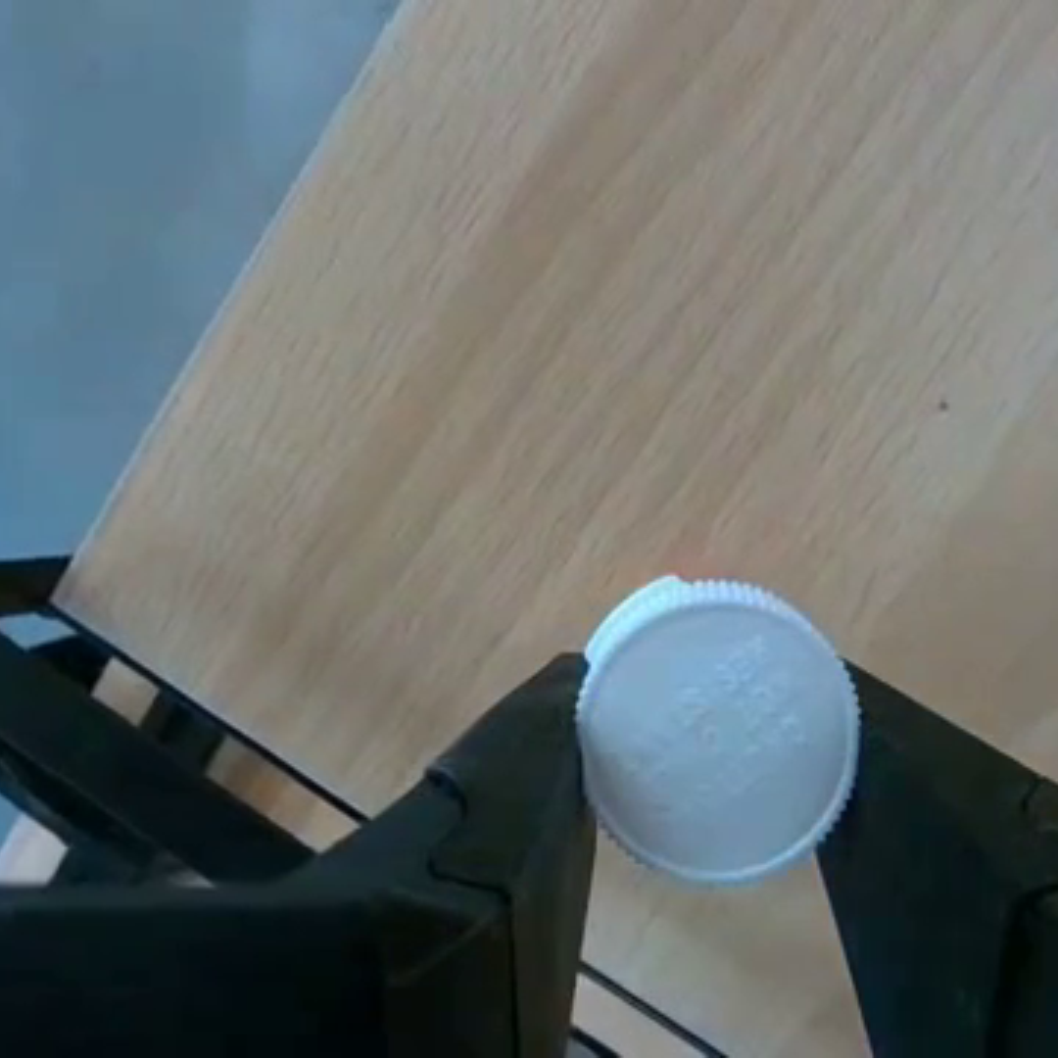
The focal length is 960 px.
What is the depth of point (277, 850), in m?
0.121
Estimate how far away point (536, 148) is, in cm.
14.9
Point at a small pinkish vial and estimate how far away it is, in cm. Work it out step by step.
Pixel: (712, 730)
Endpoints: (718, 580), (718, 883)
Size in pixels = 883 - 580 = 303 px
Physical size ≈ 2.8 cm
Distance from the camera = focal length * physical size / size in pixels = 960 * 2.8 / 303 = 8.9 cm
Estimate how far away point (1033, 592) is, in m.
0.145
